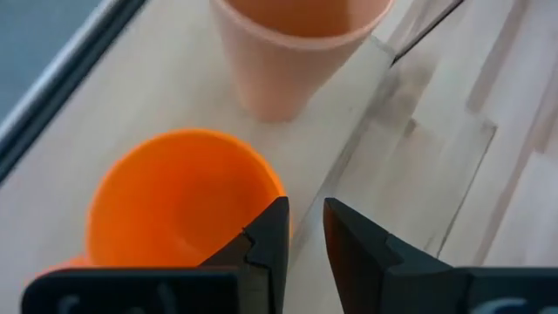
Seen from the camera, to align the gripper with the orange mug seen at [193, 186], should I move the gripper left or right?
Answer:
left
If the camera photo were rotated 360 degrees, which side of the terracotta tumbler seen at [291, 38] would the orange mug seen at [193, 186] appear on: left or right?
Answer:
left
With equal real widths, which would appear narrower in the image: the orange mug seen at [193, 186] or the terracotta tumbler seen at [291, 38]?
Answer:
the orange mug
